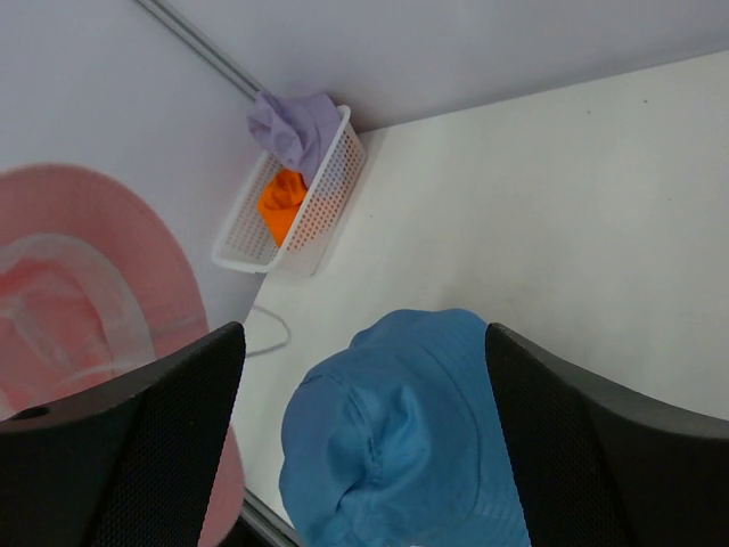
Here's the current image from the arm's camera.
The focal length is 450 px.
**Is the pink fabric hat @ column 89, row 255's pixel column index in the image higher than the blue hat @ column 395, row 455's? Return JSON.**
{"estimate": "no"}

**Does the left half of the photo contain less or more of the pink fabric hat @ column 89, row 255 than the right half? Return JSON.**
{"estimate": "more"}

